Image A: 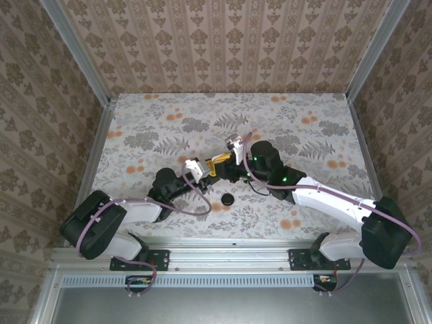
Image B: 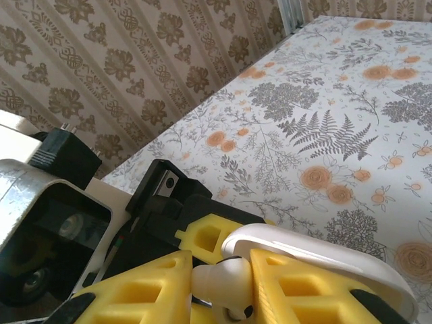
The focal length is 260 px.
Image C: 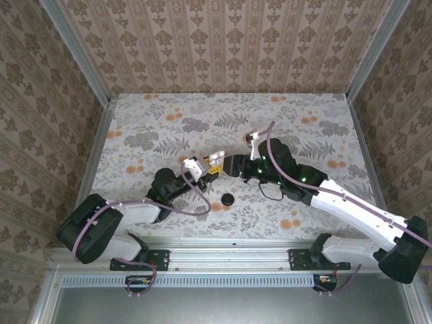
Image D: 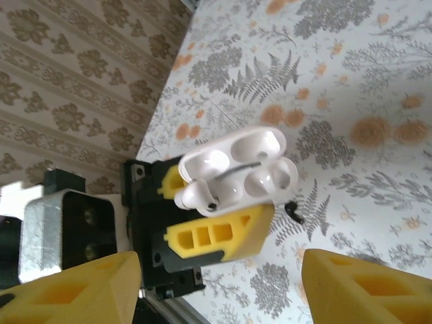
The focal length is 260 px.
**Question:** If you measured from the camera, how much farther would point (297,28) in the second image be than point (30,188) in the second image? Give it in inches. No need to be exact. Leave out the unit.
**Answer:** 26

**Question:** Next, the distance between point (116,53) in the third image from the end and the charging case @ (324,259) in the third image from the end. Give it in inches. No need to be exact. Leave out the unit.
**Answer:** 24

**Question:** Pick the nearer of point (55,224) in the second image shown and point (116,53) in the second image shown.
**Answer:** point (55,224) in the second image shown

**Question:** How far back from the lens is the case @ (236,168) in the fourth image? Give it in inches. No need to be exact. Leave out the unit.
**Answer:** 6

